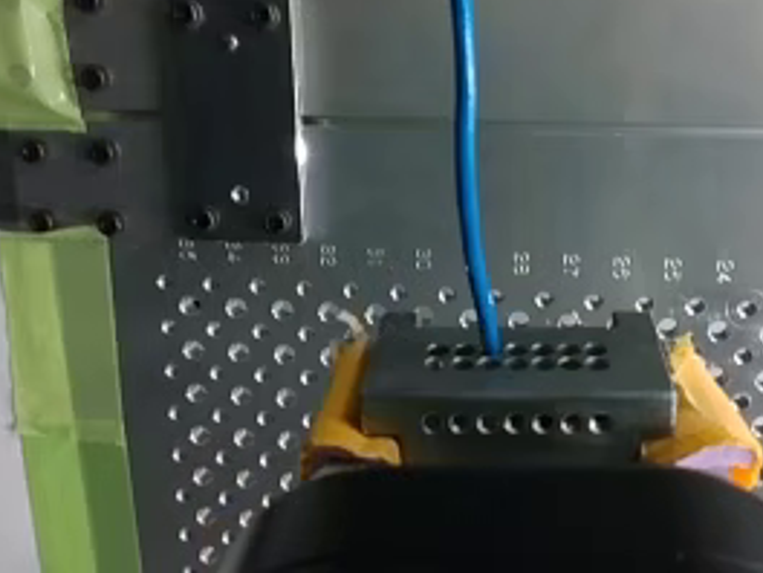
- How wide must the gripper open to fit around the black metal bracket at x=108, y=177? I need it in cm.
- About 3.9 centimetres.
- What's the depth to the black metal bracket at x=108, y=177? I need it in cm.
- About 35.8 centimetres.
